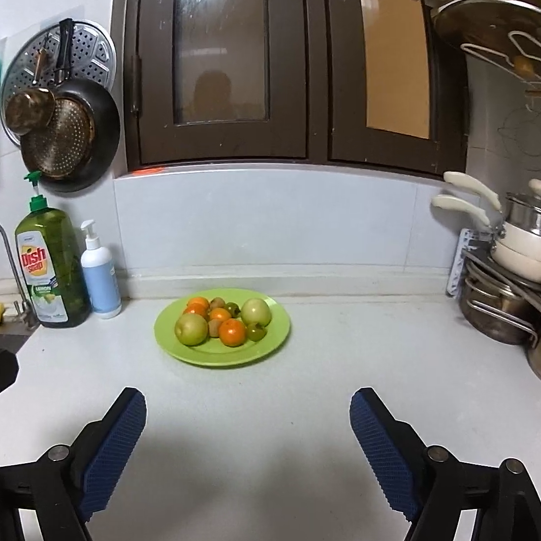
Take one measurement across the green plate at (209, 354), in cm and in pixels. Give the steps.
Physical size ≈ 21.7 cm
Edge pixels: (154, 327), (289, 327)
Size in the image = 289 - 154 = 135 px
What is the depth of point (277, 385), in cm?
38.9
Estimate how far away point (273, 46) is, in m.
0.421
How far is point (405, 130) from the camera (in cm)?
50.8
